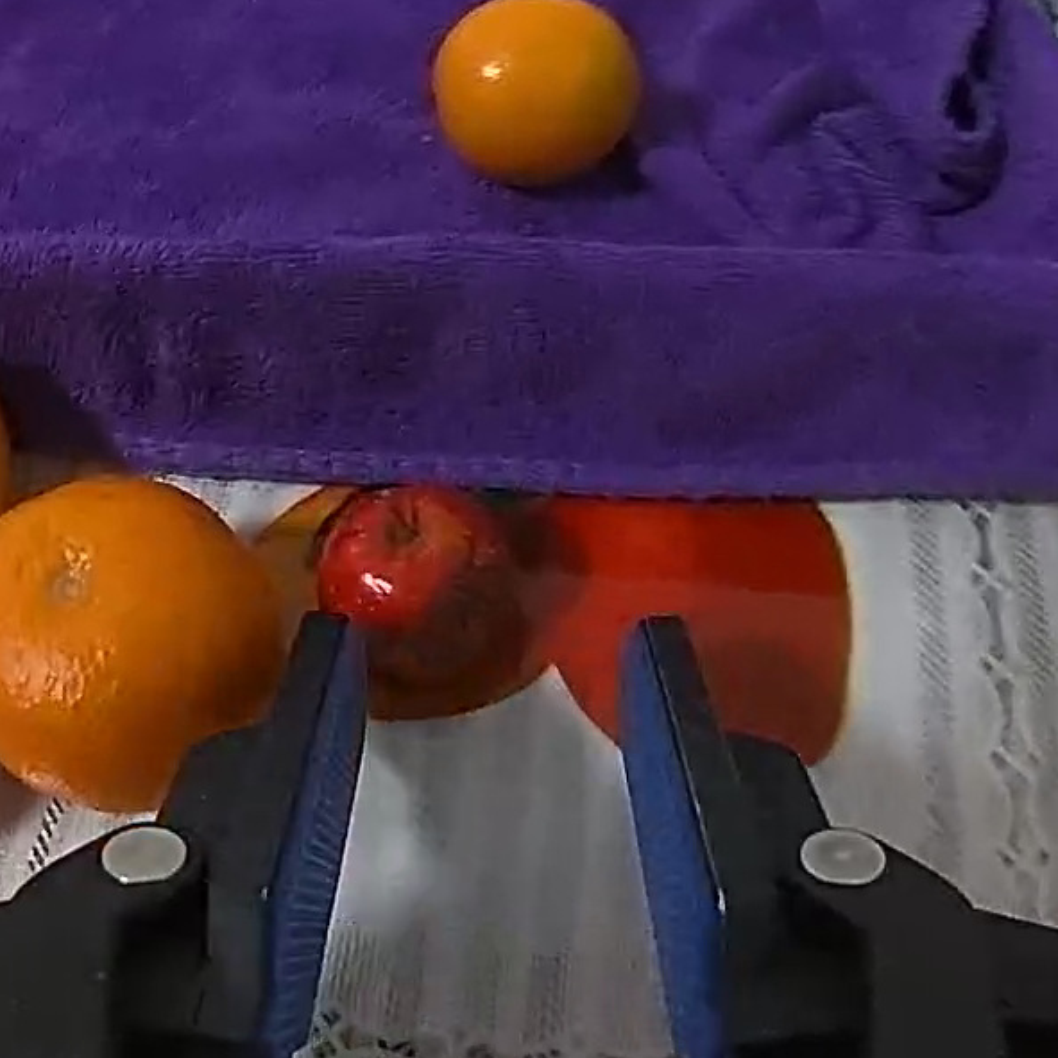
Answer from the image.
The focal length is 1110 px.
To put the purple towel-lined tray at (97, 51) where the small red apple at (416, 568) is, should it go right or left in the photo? right
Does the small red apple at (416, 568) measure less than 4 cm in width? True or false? true
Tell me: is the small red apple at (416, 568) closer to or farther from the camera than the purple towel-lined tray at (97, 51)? closer
